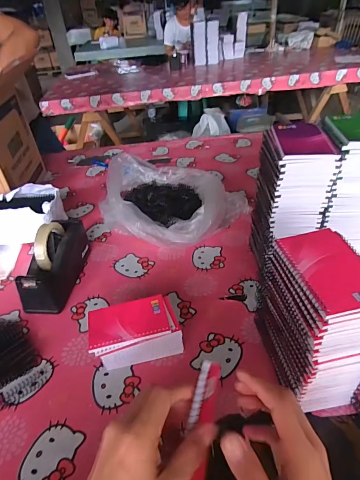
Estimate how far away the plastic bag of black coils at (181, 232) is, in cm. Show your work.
Opposite edges: (106, 178), (250, 210)
Physical span ≈ 38.4 cm
Span in pixels = sqrt((250 - 106)^2 + (210 - 178)^2) = 148 px
Focal length ≈ 320 px
Depth = focal length * physical span / span in pixels = 320 * 38.4 / 148 = 83.0 cm
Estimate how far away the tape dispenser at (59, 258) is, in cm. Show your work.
Opposite edges: (75, 218), (30, 313)
Physical span ≈ 21.7 cm
Span in pixels = sqrt((75 - 30)^2 + (313 - 218)^2) = 105 px
Depth = focal length * physical span / span in pixels = 320 * 21.7 / 105 = 66.1 cm
